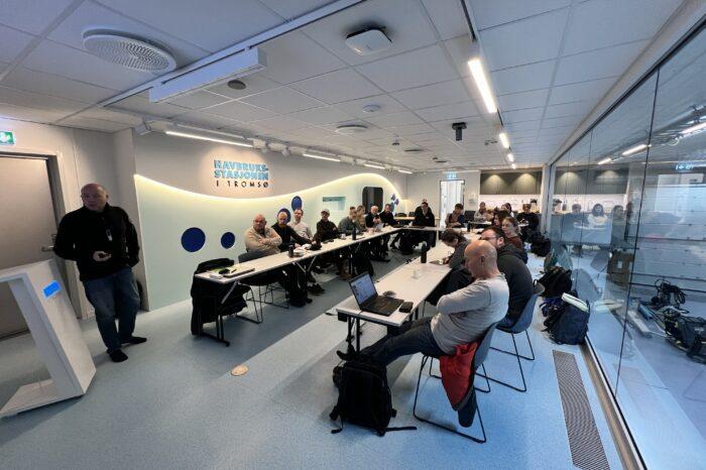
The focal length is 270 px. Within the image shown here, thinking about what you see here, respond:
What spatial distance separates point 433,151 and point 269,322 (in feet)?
18.0

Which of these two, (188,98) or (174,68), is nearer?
(174,68)

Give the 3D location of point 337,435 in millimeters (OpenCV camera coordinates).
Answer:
(-116, 1492, 2049)

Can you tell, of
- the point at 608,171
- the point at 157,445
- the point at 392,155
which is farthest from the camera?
the point at 392,155

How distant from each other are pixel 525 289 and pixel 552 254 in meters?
3.10

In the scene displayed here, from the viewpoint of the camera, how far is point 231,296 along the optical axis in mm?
3611

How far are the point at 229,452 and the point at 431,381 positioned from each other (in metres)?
1.77

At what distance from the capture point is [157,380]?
268cm

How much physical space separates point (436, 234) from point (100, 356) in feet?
23.3

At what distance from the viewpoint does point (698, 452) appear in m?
1.95

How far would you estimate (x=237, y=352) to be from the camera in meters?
3.16

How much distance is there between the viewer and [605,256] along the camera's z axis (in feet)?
16.3

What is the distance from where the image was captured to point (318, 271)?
621 cm

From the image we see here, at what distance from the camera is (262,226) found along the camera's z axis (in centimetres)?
471

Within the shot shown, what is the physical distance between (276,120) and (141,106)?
155 cm

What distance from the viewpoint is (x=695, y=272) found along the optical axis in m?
3.82

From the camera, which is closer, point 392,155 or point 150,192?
point 150,192

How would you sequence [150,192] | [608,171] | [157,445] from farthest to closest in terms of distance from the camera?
[608,171], [150,192], [157,445]

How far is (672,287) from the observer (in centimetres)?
383

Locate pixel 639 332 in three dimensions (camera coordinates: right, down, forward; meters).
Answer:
(3.77, 1.28, 3.61)

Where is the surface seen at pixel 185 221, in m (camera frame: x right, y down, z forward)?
(-2.88, -0.23, 4.71)

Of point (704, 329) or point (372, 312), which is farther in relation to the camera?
point (704, 329)

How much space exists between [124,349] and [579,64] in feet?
17.8
